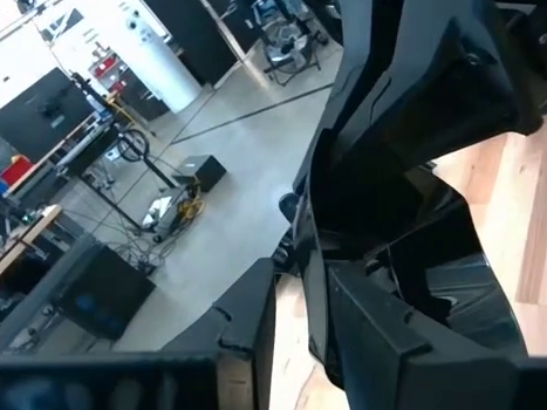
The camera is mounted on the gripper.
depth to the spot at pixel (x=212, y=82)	565.5 centimeters
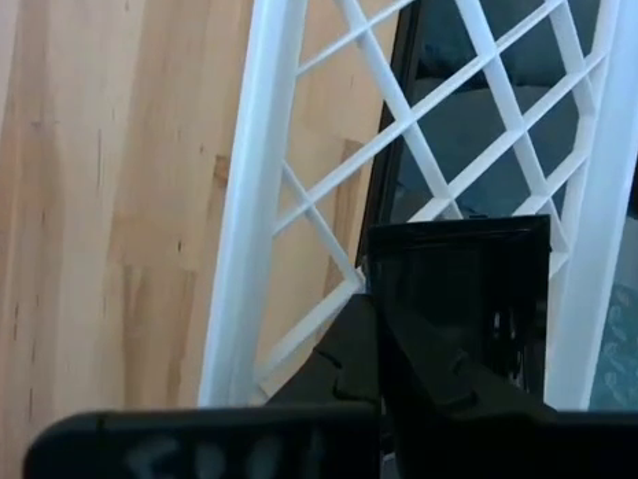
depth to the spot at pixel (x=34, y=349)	20.6 centimeters
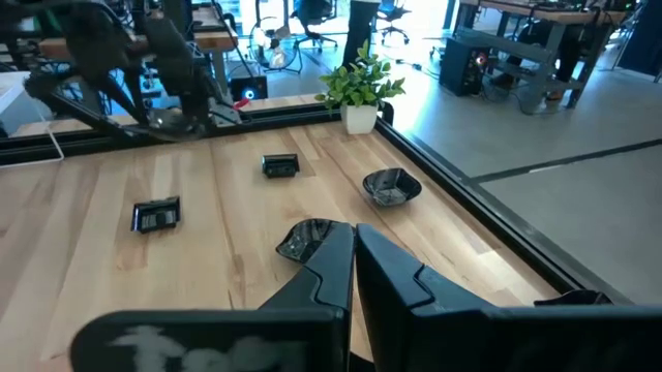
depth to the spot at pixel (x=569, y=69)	318.5 centimeters
